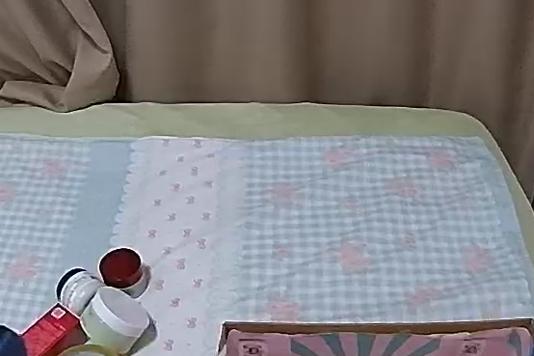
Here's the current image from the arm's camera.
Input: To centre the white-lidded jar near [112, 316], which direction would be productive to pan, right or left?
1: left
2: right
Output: 1
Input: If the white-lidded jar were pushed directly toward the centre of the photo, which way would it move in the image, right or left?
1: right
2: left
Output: 1
